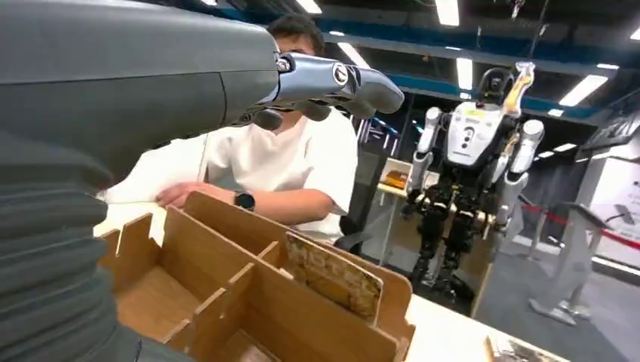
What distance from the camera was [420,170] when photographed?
2.13 m

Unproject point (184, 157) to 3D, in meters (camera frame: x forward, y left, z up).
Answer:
(0.687, 0.283, 0.053)

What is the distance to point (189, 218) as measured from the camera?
245 mm

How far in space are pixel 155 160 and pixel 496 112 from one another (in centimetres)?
176.2

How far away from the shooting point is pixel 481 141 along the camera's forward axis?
1808mm

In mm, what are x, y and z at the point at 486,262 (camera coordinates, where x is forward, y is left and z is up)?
(2003, -1028, -485)

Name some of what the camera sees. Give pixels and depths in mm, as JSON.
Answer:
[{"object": "card", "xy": [333, 276], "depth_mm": 169}, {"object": "wooden box", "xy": [226, 286], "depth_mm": 193}]

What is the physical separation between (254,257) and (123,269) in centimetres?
11.1

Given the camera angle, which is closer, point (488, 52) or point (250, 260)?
point (250, 260)

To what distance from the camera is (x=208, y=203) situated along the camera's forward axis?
264 mm

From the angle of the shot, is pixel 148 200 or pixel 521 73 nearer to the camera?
pixel 148 200

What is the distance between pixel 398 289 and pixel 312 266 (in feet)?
0.20

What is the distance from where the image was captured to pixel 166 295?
24.9 cm

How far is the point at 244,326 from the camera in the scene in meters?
0.23

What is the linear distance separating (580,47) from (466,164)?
290.9cm

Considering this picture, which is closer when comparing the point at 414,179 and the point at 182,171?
the point at 182,171

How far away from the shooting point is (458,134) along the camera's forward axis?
188.5 cm

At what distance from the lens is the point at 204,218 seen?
0.27 m
